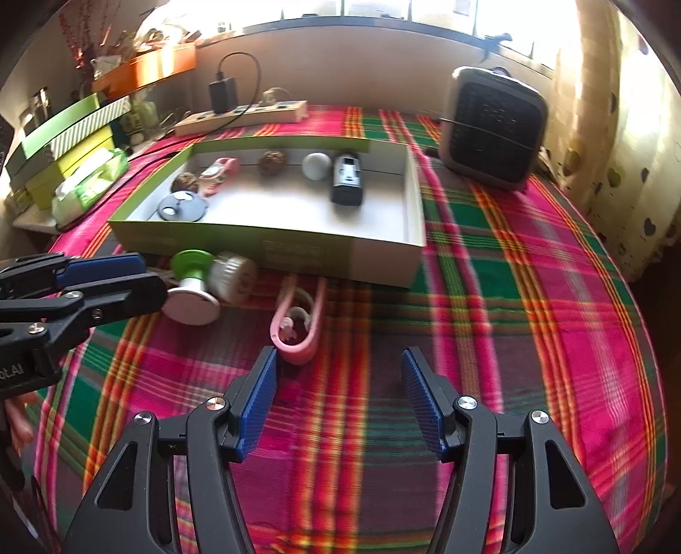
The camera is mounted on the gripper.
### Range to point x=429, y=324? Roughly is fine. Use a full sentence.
From the lens, point x=429, y=324 is about 0.14 meters away.

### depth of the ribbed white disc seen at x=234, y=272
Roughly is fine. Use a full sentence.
By my estimate, the ribbed white disc seen at x=234, y=272 is 0.13 meters from the camera.

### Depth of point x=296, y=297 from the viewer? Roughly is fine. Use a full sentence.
In this image, the depth of point x=296, y=297 is roughly 0.14 meters.

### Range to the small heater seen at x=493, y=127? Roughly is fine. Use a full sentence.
From the viewpoint of this photo, the small heater seen at x=493, y=127 is 0.20 meters away.

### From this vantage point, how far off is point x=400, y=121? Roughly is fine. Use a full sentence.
Point x=400, y=121 appears at a camera distance of 0.39 meters.

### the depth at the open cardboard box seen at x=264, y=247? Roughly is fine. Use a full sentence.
The distance between the lens and the open cardboard box seen at x=264, y=247 is 0.14 meters.

